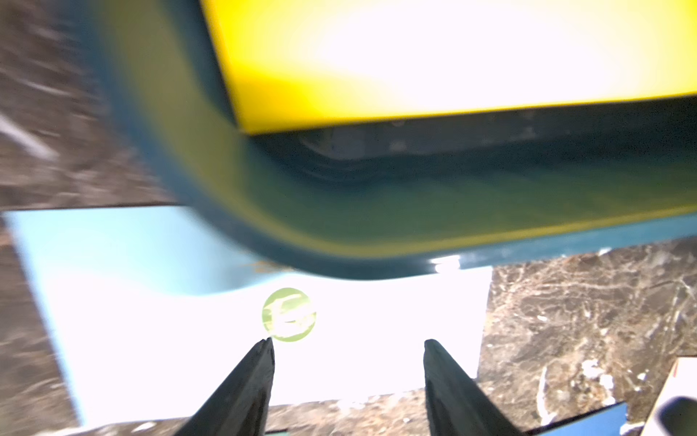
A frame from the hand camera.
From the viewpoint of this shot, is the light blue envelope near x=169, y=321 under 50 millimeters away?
No
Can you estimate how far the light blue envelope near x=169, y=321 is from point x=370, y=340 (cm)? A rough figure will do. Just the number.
10
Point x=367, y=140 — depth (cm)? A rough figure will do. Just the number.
11
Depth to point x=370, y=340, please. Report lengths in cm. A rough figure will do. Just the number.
14
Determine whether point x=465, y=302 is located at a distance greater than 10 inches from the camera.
No
